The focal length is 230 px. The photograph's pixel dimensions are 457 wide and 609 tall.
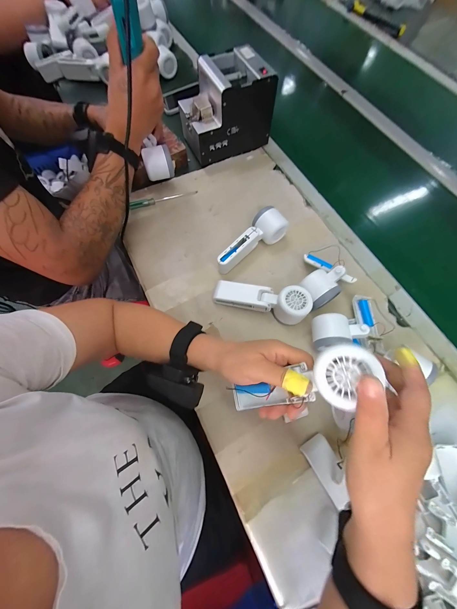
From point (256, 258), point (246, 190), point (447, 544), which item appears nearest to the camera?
point (447, 544)

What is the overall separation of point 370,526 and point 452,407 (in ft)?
1.039

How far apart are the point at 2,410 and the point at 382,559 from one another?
1.003 ft

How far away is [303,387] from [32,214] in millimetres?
410

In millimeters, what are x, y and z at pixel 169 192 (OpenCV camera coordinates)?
(-131, -249, 519)

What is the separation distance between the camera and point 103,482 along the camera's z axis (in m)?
0.216

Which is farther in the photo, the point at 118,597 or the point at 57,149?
the point at 57,149

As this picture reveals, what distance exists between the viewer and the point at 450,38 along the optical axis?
0.832 m

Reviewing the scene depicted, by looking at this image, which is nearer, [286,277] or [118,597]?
[118,597]

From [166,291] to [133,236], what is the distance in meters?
0.143

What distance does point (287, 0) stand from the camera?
0.887 m

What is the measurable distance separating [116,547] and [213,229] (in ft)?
1.557

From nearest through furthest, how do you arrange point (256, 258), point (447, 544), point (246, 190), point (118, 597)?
point (118, 597)
point (447, 544)
point (256, 258)
point (246, 190)

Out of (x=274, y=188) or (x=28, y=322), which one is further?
(x=274, y=188)

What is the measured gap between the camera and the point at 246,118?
1.613 ft

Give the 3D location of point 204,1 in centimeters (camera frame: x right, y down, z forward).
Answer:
(-10.7, -134.8, 103.8)

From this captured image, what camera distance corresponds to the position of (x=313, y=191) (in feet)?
1.740

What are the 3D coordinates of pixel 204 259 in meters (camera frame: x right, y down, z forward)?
(-0.049, -0.089, 0.464)

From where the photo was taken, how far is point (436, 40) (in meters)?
0.851

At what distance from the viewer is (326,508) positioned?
314 millimetres

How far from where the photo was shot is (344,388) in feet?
0.686

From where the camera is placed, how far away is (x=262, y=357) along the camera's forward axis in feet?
0.826

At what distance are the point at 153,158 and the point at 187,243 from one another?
0.571ft
